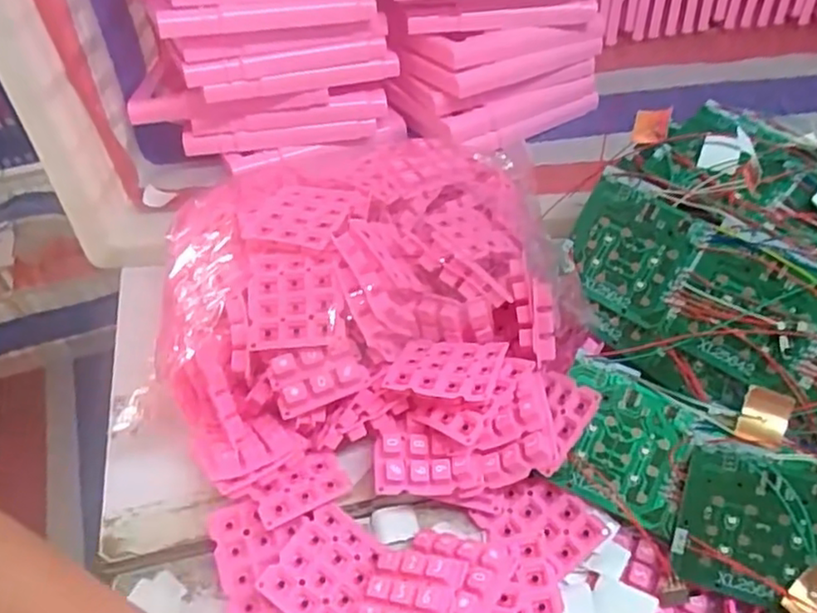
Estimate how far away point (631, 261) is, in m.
0.383
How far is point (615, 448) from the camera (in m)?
0.348
